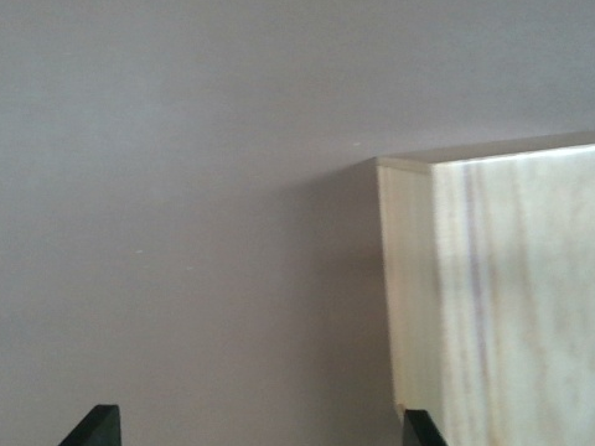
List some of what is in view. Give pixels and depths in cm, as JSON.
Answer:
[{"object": "box", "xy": [549, 312], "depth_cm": 41.8}]

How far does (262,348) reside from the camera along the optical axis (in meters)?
0.630

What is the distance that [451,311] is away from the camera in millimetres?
411

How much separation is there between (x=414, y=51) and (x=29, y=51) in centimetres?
44.7

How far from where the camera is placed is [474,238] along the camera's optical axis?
40.2cm

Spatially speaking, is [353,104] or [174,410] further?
[174,410]

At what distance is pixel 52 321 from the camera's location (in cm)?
60.8

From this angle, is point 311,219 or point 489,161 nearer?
point 489,161

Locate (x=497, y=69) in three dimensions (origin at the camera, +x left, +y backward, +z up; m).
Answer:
(-0.242, -0.594, 0.184)

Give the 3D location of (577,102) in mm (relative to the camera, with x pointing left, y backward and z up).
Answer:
(-346, -606, 149)

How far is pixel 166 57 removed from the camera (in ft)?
1.861

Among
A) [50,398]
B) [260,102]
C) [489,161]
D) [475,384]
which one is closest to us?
[489,161]

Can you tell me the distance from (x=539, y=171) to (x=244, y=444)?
0.512 m

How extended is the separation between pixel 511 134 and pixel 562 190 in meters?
0.227

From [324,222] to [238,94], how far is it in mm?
185

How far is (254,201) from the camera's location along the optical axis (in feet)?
1.967

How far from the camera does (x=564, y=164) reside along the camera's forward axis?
397mm

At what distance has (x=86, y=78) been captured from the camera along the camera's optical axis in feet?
1.854
